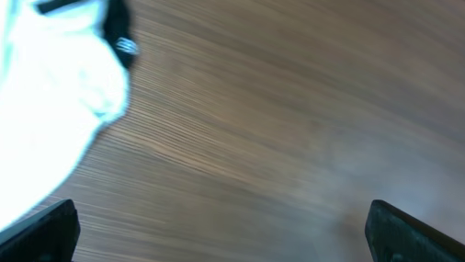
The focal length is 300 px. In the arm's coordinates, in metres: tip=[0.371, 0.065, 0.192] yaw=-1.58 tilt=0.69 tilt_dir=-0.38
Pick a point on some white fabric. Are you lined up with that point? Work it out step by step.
White fabric: pixel (28, 76)
Where the gripper would land if it went straight down: (162, 179)
Offset right in the picture ~ -0.117 m
Offset up in the picture ~ 0.086 m
Picture right, in the arm's axes = (cos(yaw), sin(yaw)) = (cos(-1.58), sin(-1.58)) = (-0.009, -1.000)
Picture up, in the arm's axes = (-sin(yaw), cos(yaw)) = (1.000, -0.009)
Move = offset right * picture right + offset up * picture up = -0.117 * (-0.009, -1.000) + 0.086 * (1.000, -0.009) = (0.087, 0.116) m
New position = tip + move = (0.371, 0.065) + (0.087, 0.116) = (0.458, 0.181) m
Distance to move = sqrt(0.087**2 + 0.116**2) = 0.145 m
Lined up (within 0.02 m)? 0.145 >= 0.02, so no
